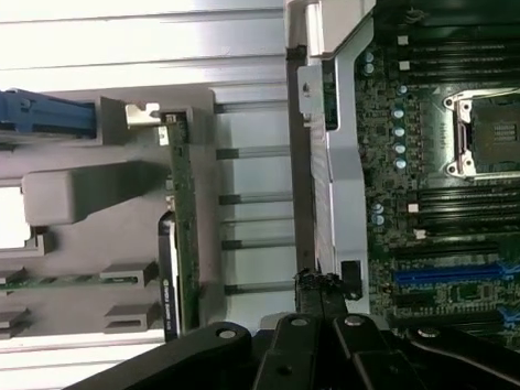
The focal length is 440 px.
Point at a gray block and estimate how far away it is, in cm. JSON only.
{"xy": [64, 196], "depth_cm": 23.0}
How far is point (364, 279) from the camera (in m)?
0.215
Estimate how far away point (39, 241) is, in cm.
35.6
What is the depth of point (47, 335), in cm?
36.9
